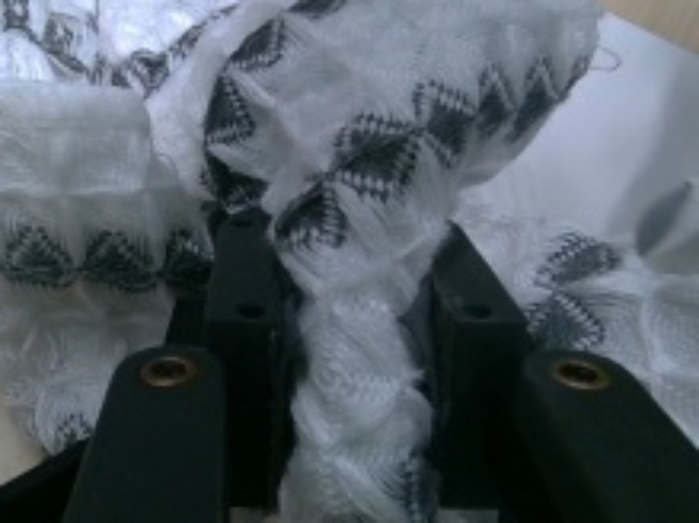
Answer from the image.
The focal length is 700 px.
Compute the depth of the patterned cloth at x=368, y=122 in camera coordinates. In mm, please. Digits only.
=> 81
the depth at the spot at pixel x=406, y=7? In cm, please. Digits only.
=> 8.3
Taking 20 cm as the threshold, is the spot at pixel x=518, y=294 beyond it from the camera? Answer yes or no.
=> No
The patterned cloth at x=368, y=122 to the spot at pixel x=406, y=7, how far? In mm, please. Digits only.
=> 15
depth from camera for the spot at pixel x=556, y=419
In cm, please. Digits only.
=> 6.8
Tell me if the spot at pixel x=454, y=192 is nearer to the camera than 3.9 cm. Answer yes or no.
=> No
